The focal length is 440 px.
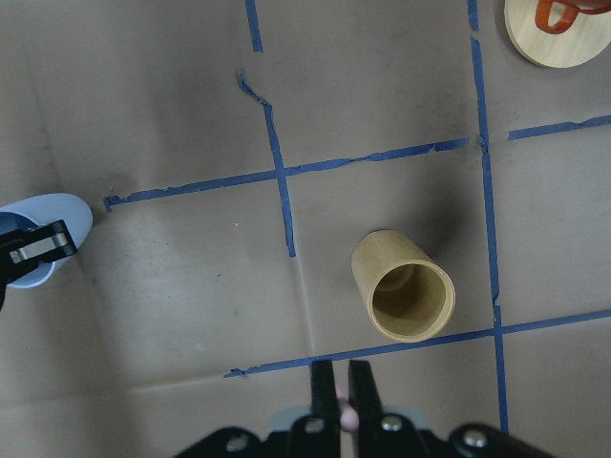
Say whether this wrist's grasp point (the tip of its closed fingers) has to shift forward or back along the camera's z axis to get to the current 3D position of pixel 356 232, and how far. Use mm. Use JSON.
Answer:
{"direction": "forward", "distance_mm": 364}

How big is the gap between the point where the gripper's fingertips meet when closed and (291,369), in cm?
41.9

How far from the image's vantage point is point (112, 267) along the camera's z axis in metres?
0.528

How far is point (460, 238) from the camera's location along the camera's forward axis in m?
0.528

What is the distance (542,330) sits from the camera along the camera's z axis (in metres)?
0.555

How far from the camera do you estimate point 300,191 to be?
51.3cm

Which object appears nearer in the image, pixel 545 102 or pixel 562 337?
pixel 545 102

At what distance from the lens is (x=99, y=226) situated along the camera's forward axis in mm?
517

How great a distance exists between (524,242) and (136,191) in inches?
18.21

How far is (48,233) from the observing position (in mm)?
313

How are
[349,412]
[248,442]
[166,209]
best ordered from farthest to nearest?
[166,209], [349,412], [248,442]

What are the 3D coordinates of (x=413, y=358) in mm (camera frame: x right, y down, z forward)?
(130, 168, 559)

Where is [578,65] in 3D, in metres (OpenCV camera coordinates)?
(0.298, -0.180, 0.490)

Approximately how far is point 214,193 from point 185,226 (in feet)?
0.174

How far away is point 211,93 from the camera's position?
0.489 meters

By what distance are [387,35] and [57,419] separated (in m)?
0.622

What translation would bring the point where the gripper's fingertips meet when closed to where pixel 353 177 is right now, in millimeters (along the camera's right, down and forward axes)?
(38, -116, 351)

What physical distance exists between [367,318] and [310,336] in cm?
7.4

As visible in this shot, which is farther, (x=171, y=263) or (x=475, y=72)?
(x=171, y=263)

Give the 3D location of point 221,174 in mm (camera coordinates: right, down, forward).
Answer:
(-103, -60, 507)

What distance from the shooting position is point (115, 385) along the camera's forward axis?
559 millimetres

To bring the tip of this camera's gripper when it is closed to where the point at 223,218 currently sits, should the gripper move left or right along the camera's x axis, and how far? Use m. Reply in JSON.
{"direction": "left", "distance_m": 0.113}

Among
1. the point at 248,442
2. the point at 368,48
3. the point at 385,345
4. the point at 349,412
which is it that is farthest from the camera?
the point at 385,345

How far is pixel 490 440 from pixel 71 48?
21.19 inches

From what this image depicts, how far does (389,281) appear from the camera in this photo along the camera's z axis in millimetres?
533

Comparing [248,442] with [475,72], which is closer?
[248,442]

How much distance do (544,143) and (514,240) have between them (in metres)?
0.118
